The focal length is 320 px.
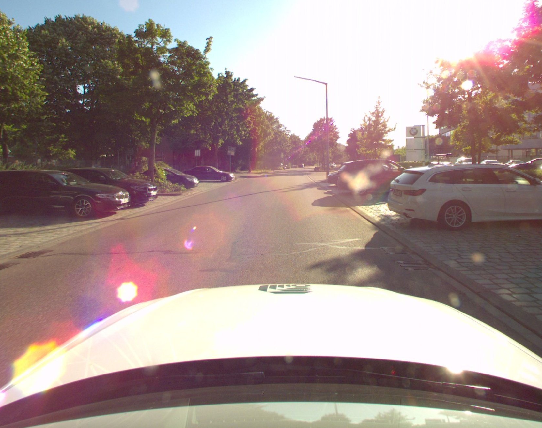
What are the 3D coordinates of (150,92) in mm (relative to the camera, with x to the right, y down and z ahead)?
(-5801, -5775, 14705)

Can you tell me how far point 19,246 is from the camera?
281 inches

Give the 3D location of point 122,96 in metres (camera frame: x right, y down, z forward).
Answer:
(-7.20, -5.67, 14.94)

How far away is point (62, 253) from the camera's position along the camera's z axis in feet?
21.2

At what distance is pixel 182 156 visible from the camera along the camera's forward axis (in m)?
71.5

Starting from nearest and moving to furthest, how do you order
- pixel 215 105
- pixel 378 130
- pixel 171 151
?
1. pixel 215 105
2. pixel 378 130
3. pixel 171 151

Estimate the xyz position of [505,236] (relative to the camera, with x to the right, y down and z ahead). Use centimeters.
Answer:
(461, 42, 620)

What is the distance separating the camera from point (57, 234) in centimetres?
821

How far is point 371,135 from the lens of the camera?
3762 centimetres

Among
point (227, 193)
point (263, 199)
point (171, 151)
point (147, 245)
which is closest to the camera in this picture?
point (147, 245)

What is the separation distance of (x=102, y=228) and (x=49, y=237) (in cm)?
126

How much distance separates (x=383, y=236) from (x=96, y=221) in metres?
8.26

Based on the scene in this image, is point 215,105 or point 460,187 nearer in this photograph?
point 460,187

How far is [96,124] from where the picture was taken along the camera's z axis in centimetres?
2540

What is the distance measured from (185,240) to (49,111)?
19.3 metres

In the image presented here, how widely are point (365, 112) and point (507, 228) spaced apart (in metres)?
34.9

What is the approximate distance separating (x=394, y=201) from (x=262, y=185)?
585 inches

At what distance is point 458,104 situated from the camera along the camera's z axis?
54.9 feet

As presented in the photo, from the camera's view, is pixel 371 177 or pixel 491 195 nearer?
pixel 491 195

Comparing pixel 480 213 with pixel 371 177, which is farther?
pixel 371 177

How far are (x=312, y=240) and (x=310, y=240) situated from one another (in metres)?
0.05

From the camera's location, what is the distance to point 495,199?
22.7ft

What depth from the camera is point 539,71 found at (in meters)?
9.23
